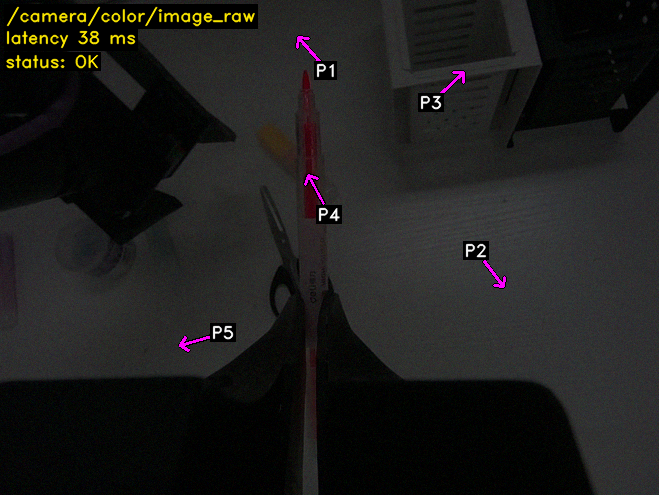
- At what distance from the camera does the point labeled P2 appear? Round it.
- 38 cm
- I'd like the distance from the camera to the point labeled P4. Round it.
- 13 cm
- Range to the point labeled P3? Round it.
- 30 cm
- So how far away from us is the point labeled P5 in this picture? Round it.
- 42 cm
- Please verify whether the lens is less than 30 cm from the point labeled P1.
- no
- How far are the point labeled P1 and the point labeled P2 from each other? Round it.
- 38 cm
